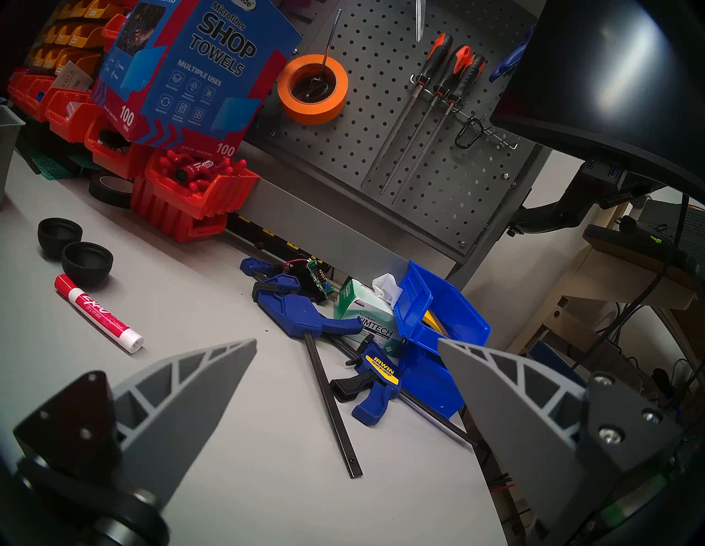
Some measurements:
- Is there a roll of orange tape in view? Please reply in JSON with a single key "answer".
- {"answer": "yes"}
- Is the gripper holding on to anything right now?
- No, nothing
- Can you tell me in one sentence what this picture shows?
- An open two-fingered gripper faces a light-coloured workbench with a red marker, two black cups, blue clamps and plastic bins, with a pegboard of tools and a monitor behind.
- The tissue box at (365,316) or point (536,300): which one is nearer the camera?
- The tissue box at (365,316).
